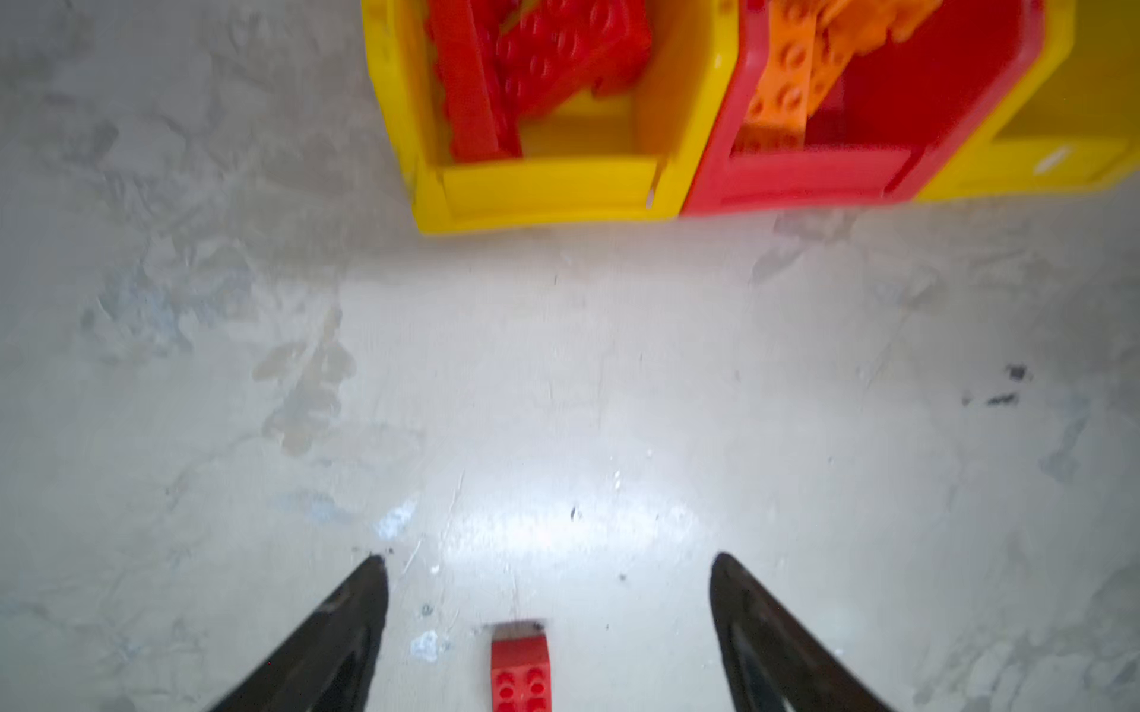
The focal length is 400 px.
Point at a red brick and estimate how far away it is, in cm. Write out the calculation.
Position in the image: (521, 672)
Opposite edges: (491, 675), (550, 673)
Span in pixels = √((550 − 491)² + (675 − 673)²) = 59 px
Actual span ≈ 3.1 cm
Depth = focal length × actual span / span in pixels = 400 × 3.1 / 59 = 21.0 cm
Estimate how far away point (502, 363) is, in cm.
21.4
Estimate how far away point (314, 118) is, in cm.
19.3
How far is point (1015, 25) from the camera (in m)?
0.144
